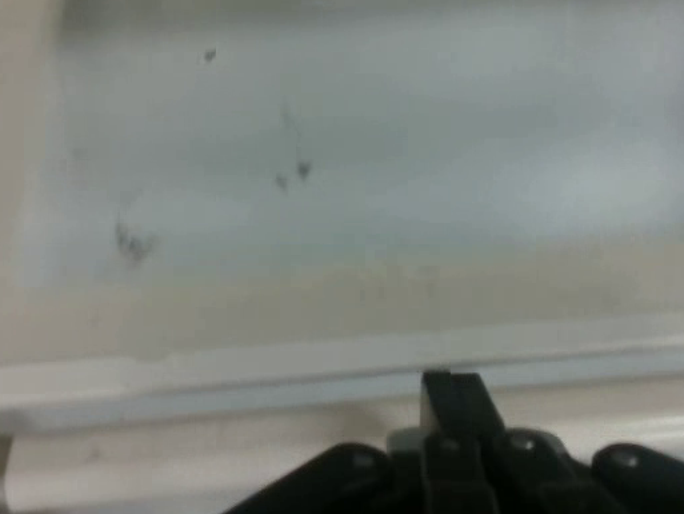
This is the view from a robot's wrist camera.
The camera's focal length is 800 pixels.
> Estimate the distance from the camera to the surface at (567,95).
About 39 cm.
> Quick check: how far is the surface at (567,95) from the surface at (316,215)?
About 13 cm.
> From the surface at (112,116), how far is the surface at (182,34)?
About 5 cm.
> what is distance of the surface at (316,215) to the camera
About 37 cm.
